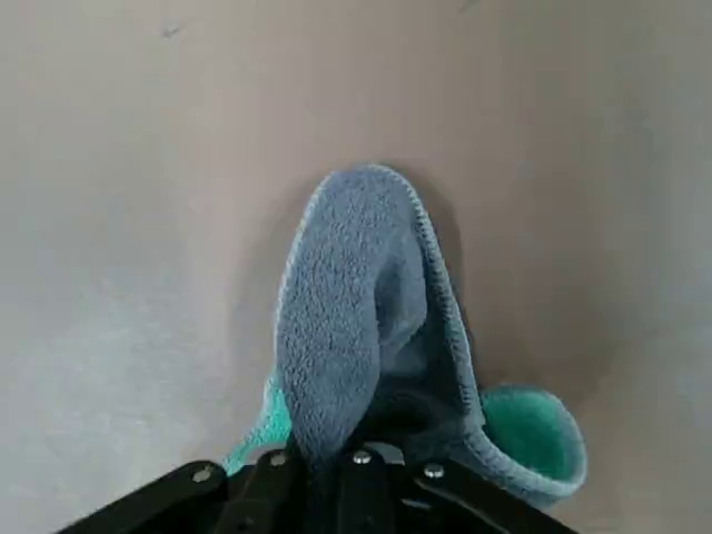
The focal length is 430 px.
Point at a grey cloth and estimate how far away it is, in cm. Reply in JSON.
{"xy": [374, 358], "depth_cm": 12.4}
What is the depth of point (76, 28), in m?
0.17
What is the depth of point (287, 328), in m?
0.12
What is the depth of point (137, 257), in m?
0.17
